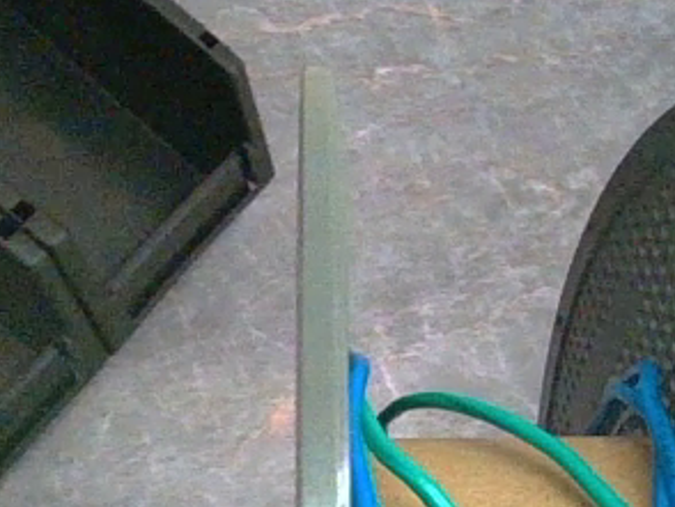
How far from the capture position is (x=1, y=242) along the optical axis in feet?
1.054

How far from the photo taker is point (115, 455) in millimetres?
386

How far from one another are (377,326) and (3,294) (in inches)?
7.34

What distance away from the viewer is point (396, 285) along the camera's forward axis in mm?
474

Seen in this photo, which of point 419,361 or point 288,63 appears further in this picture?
point 288,63

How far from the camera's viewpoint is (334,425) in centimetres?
6.7

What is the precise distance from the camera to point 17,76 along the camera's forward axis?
431 mm

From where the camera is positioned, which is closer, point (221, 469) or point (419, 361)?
point (221, 469)

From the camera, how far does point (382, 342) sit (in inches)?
18.06

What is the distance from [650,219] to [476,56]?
0.404m

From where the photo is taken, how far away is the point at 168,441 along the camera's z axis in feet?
1.303

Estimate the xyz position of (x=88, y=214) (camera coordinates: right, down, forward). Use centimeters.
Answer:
(-11.5, -1.8, 42.0)

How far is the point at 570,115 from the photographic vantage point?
57.1 cm

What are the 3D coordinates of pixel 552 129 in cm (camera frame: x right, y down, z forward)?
(13.1, -7.5, 56.0)

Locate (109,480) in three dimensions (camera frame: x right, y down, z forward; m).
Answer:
(-0.099, 0.098, 0.381)

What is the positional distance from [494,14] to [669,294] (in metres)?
0.441

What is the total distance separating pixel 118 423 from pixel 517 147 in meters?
0.288

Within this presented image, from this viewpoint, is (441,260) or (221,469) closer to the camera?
(221,469)

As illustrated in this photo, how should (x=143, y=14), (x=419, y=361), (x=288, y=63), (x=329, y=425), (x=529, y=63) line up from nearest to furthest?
1. (x=329, y=425)
2. (x=143, y=14)
3. (x=419, y=361)
4. (x=288, y=63)
5. (x=529, y=63)

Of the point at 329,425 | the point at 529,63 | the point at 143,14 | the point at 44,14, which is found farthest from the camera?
the point at 529,63

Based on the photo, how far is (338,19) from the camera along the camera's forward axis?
523 millimetres

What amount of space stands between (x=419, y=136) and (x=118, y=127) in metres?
0.169

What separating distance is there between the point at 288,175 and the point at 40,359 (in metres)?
0.175
